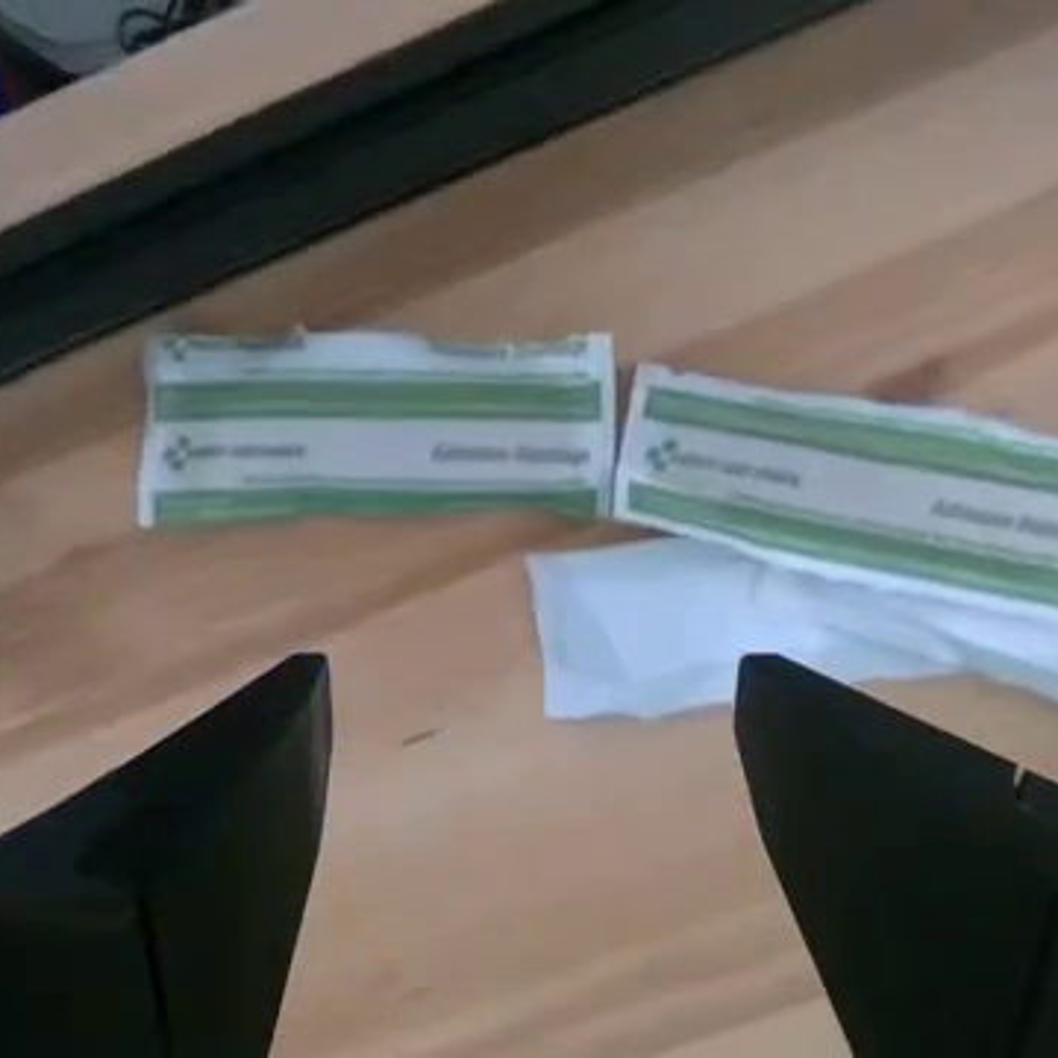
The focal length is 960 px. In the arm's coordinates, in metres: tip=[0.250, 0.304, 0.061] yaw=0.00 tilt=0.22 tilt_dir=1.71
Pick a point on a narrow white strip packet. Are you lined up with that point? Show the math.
Narrow white strip packet: pixel (362, 424)
Spot straight below the gripper: (526, 593)
Offset right in the image ≈ -0.030 m
Offset up in the image ≈ 0.032 m
Image right, in the arm's axes = (cos(yaw), sin(yaw)) = (cos(0.00), sin(0.00)) = (1.000, 0.000)
Image up, in the arm's axes = (-sin(yaw), cos(yaw)) = (0.000, 1.000)
Move = offset right * image right + offset up * image up = -0.030 * (1.000, 0.000) + 0.032 * (0.000, 1.000) = (-0.030, 0.032) m
Goal = tip + move = (0.250, 0.304) + (-0.030, 0.032) = (0.220, 0.336) m
Distance to move = sqrt((-0.030)^2 + 0.032^2) = 0.044 m
Lined up (within 0.02 m)? 0.044 >= 0.02, so no
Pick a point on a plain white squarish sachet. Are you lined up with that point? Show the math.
Plain white squarish sachet: pixel (656, 612)
Spot straight below the gripper: (526, 593)
Offset right in the image ≈ 0.024 m
Offset up in the image ≈ -0.003 m
Image right, in the arm's axes = (cos(yaw), sin(yaw)) = (cos(0.00), sin(0.00)) = (1.000, 0.000)
Image up, in the arm's axes = (-sin(yaw), cos(yaw)) = (0.000, 1.000)
Move = offset right * image right + offset up * image up = 0.024 * (1.000, 0.000) + (-0.003) * (0.000, 1.000) = (0.024, -0.003) m
Goal = tip + move = (0.250, 0.304) + (0.024, -0.003) = (0.274, 0.301) m
Distance to move = sqrt(0.024^2 + (-0.003)^2) = 0.024 m
Lined up (within 0.02 m)? 0.024 >= 0.02, so no
